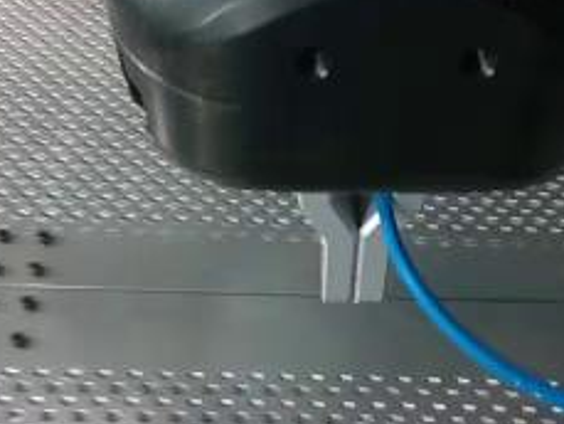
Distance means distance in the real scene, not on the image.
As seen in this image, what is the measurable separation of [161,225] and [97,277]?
0.066 m

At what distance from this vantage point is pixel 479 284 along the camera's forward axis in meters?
0.556

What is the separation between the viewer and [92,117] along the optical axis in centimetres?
66.2

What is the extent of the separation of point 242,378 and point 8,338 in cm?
16.0

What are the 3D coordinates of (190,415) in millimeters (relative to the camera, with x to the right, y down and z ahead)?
(-58, 129, 473)

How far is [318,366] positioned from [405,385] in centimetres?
5.9

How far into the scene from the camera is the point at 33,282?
1.764 feet

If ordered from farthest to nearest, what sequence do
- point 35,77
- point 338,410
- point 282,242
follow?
point 35,77
point 282,242
point 338,410

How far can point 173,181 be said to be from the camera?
614mm

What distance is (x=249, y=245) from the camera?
1.876 feet

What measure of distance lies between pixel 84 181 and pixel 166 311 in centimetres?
14.8

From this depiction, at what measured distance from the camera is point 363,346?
51.4 centimetres

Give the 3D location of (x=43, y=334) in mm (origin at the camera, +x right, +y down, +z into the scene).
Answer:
(-162, 83, 509)

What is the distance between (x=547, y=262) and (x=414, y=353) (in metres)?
0.143

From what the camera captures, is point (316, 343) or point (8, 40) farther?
point (8, 40)

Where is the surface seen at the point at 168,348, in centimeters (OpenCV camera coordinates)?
(-7.7, 9.3, 50.6)

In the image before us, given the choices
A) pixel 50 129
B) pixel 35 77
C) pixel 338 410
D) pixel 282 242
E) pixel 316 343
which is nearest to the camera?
pixel 338 410

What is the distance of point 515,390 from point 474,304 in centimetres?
7.2

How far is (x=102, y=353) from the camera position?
0.500 m

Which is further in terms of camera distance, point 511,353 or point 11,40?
point 11,40

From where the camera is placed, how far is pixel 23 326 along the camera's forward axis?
0.513 metres

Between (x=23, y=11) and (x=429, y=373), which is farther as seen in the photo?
(x=23, y=11)

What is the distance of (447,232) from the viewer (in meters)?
0.590
